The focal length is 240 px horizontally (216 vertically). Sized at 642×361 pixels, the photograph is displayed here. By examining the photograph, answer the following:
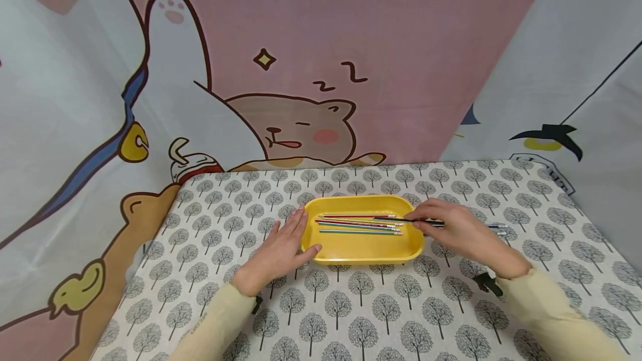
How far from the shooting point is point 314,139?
1.984 feet

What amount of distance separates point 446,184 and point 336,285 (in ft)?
1.322

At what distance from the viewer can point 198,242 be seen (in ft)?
1.891

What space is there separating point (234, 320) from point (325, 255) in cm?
21.3

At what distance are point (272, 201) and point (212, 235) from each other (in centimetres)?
17.3

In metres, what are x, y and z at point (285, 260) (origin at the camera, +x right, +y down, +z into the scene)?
(-0.051, 0.156, 0.421)

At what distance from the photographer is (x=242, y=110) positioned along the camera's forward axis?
0.530 metres

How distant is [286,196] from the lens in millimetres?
646

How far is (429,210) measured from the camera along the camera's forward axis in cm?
37.9

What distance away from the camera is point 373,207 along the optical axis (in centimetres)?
57.4

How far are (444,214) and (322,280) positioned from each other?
10.89 inches

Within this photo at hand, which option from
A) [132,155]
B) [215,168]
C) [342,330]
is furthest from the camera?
[215,168]

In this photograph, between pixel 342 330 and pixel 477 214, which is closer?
pixel 342 330

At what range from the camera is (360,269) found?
0.491 meters

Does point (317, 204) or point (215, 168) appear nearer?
point (317, 204)

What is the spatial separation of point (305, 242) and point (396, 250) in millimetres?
199

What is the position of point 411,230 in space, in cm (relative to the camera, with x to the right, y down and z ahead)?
(21.9, 12.2, 53.2)

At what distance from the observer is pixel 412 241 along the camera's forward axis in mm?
516

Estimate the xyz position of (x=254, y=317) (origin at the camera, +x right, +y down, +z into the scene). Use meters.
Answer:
(-0.114, 0.287, 0.451)

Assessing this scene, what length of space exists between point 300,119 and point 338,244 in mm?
330

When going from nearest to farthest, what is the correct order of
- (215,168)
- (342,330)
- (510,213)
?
(342,330) → (510,213) → (215,168)

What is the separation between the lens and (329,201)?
0.578 meters

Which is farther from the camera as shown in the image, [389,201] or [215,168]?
[215,168]
